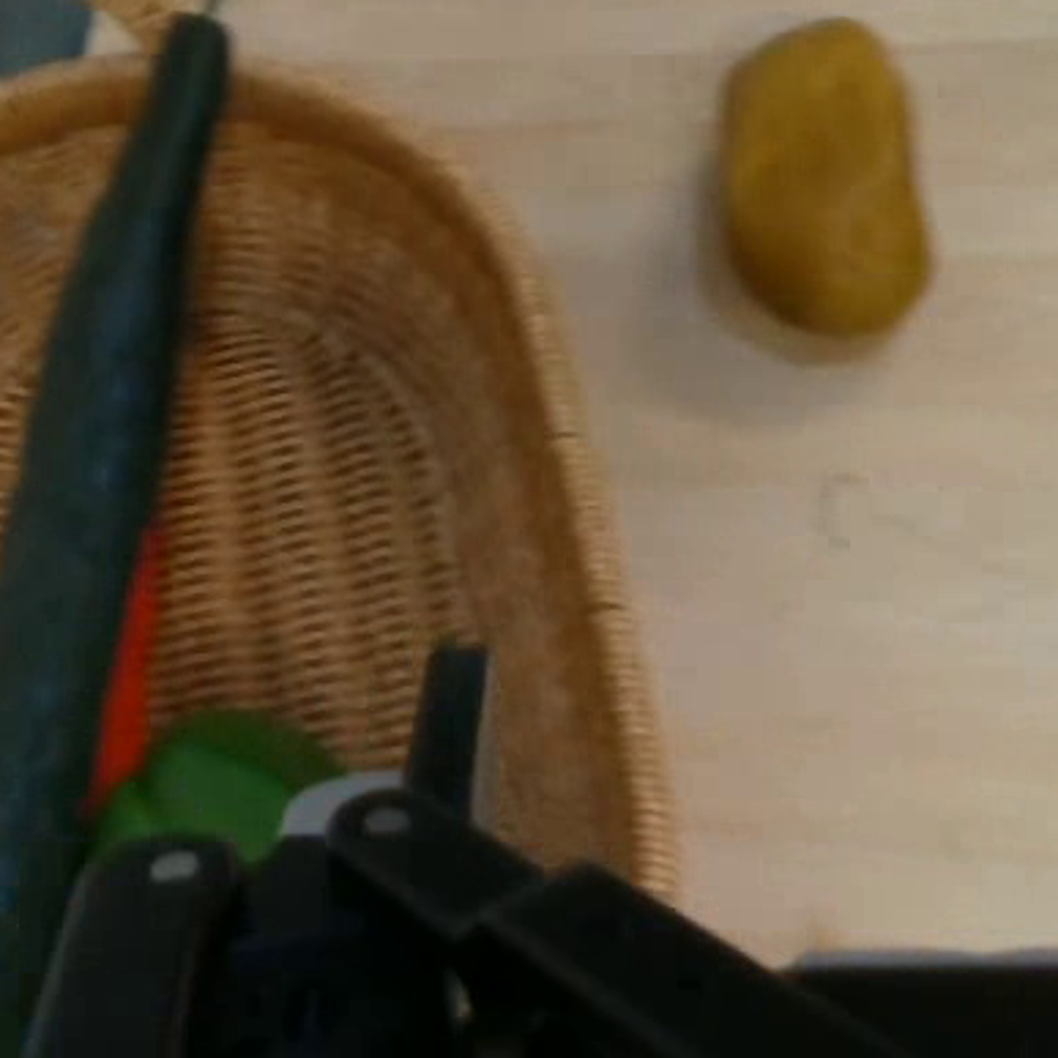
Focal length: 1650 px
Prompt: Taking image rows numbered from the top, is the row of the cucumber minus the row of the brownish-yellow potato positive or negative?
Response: positive

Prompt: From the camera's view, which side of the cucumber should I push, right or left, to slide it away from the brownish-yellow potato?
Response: right

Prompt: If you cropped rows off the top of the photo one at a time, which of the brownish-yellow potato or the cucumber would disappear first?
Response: the brownish-yellow potato

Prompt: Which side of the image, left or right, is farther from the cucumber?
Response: right

